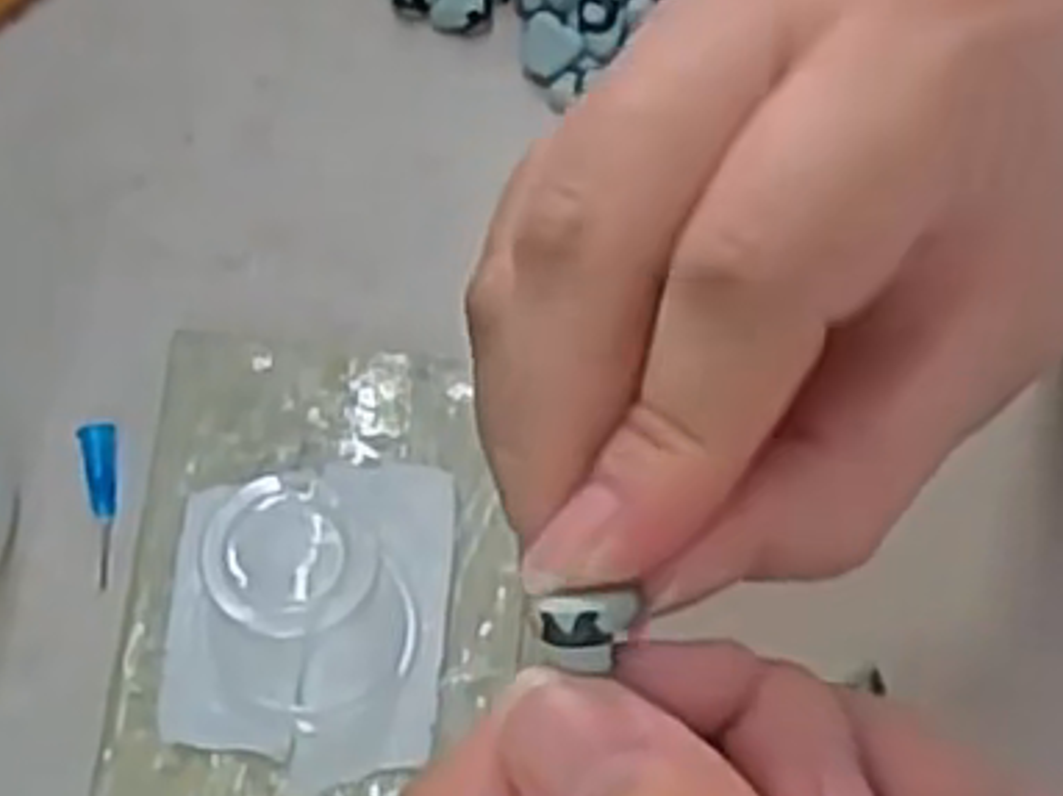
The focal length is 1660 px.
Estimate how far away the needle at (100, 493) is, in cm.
29.9
